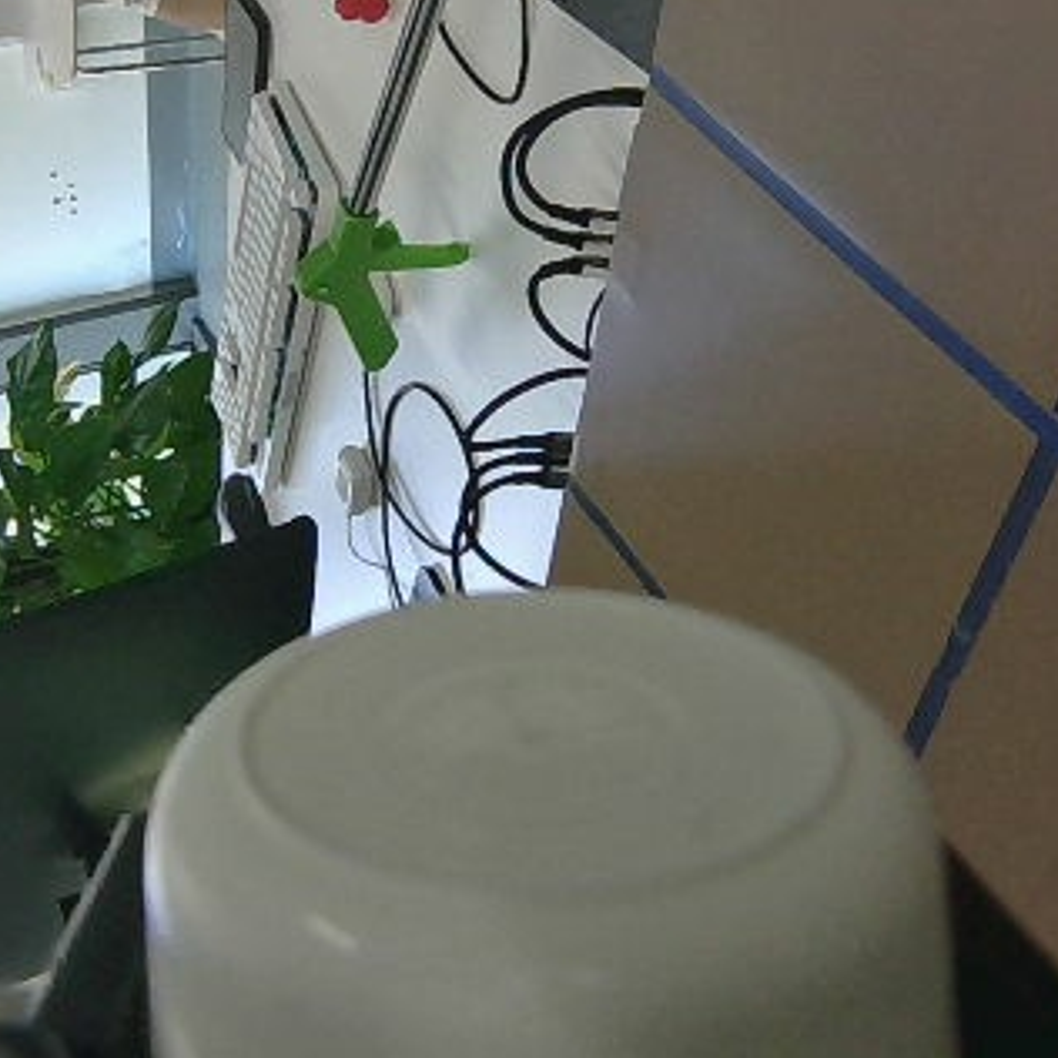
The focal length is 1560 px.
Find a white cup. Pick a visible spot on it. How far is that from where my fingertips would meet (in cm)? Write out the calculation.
Where the fingertips would meet: at (519, 875), depth ≈ 16.0 cm
White cup: at (544, 852), depth ≈ 10.2 cm
Forward = object depth - fingertip depth = 10.2 - 16.0 = -5.8 cm
Right of the fingertips ≈ -0.3 cm
Down from the fingertips ≈ -2.2 cm
Total distance = √(forward² + right² + down²) = √((-5.8)² + (-0.3)² + (-2.2)²) = 6.2 cm
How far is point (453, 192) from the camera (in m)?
1.015
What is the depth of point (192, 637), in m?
1.008
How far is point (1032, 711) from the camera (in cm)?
53.3
